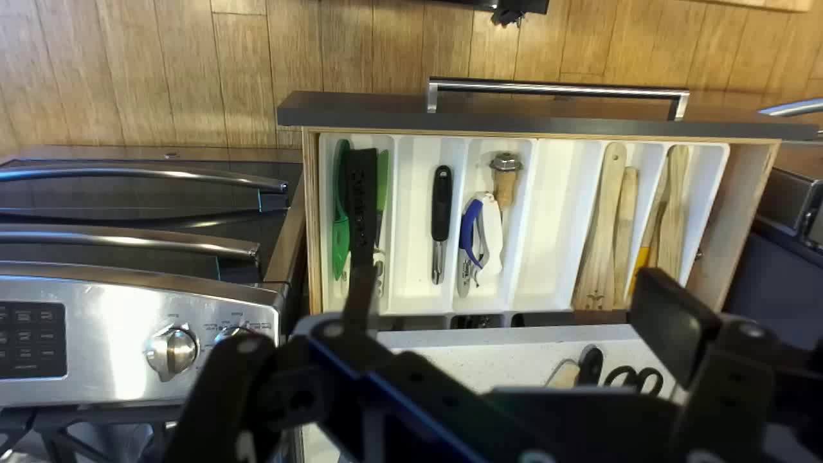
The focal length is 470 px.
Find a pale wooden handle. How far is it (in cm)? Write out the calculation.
Position in the image: (504, 177)
Endpoints: (505, 171), (505, 208)
Size in the image = 208 - 171 = 37 px
Physical size: about 5.5 cm
Depth = focal length * physical size / size in the image = 470 * 5.5 / 37 = 69.9 cm
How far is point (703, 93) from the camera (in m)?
0.92
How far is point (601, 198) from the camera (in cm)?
72.2
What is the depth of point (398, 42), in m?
0.84
